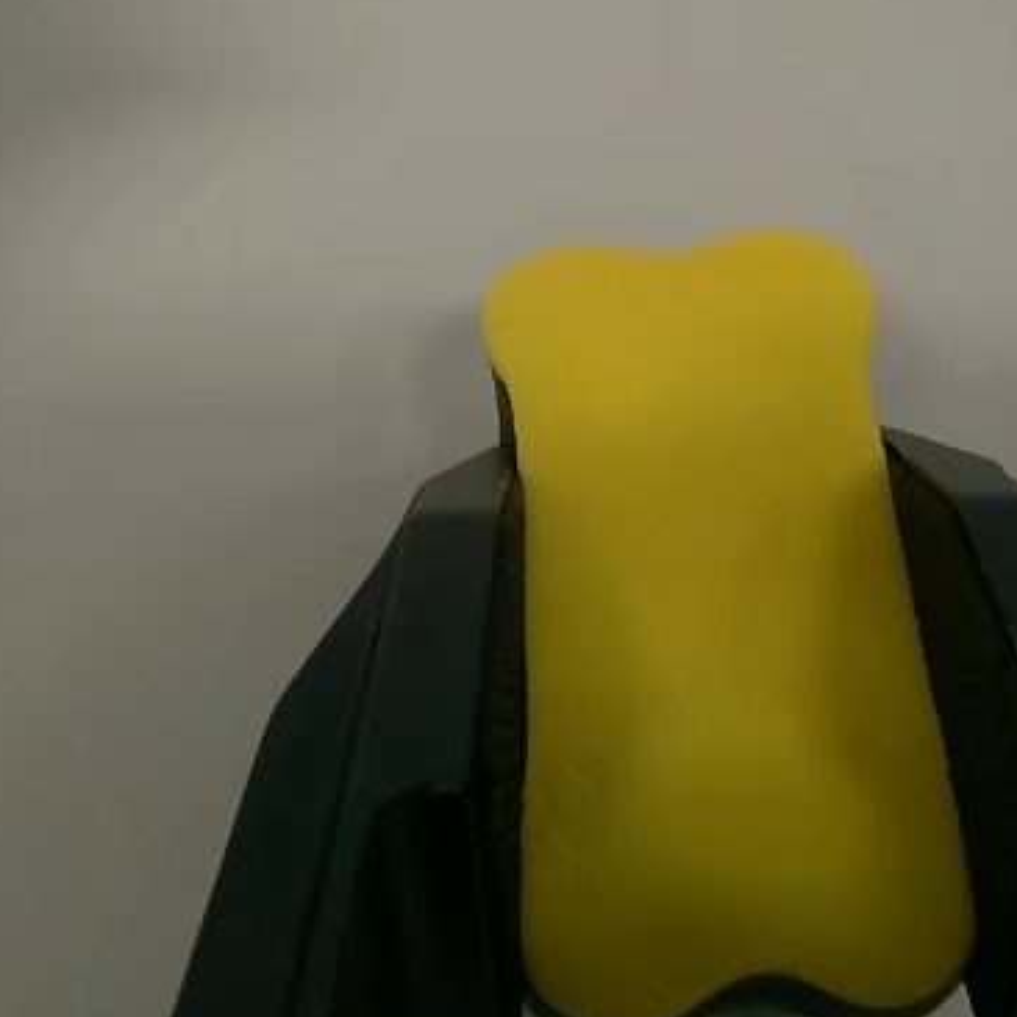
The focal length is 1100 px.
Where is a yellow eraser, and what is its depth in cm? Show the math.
Location: (715, 662)
Endpoints: (705, 246), (751, 976)
Span in pixels = sqrt((751 - 705)^2 + (976 - 246)^2) = 731 px
Actual span: about 6.0 cm
Distance from the camera = focal length * actual span / span in pixels = 1100 * 6.0 / 731 = 9.0 cm
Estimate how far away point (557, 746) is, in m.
0.078
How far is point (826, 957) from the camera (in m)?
0.072
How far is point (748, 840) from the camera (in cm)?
7.6
